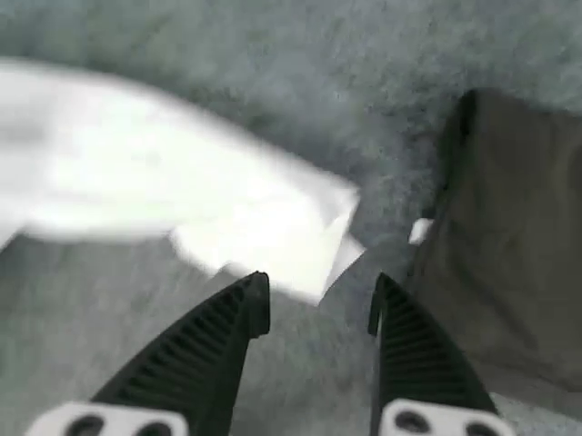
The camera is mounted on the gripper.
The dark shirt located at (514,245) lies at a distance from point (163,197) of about 20.5 centimeters.
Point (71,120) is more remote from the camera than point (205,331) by 12.7 centimeters.
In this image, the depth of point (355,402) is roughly 27.3 centimeters.
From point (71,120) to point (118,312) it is 11.6 centimeters.
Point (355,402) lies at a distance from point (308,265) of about 10.0 centimeters.
